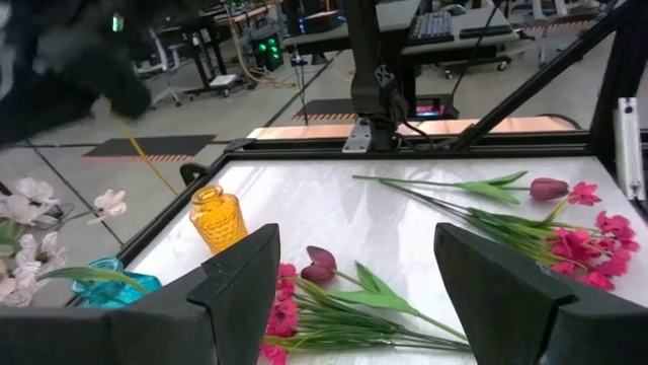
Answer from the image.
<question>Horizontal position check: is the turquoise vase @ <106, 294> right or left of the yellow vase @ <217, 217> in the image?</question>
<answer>Left.</answer>
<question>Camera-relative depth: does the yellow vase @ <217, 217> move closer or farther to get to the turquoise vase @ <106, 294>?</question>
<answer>Closer.</answer>
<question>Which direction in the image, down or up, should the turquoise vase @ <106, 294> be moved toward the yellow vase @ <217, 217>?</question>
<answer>Up.</answer>
